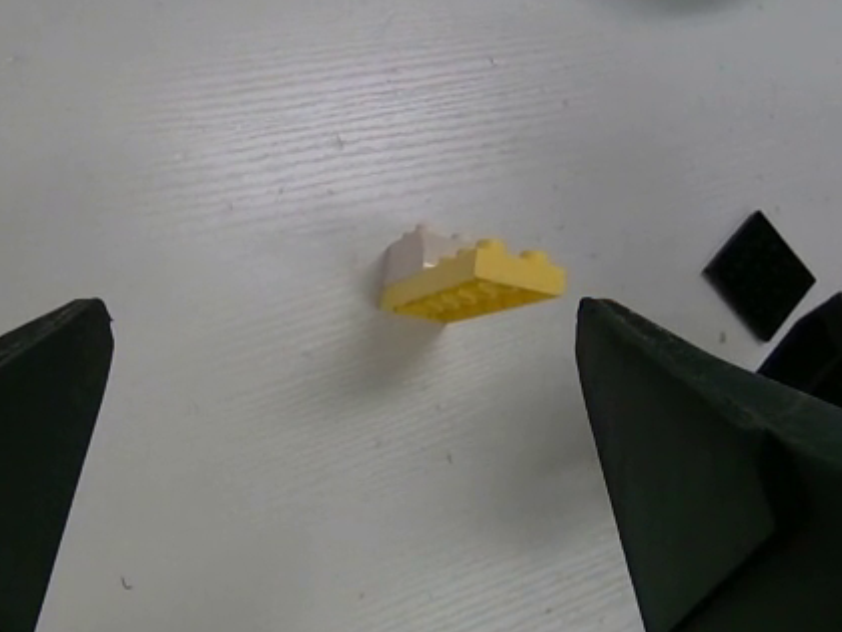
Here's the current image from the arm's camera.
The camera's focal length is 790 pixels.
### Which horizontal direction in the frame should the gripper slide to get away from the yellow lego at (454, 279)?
Left.

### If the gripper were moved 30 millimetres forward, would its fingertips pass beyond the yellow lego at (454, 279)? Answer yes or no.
No.

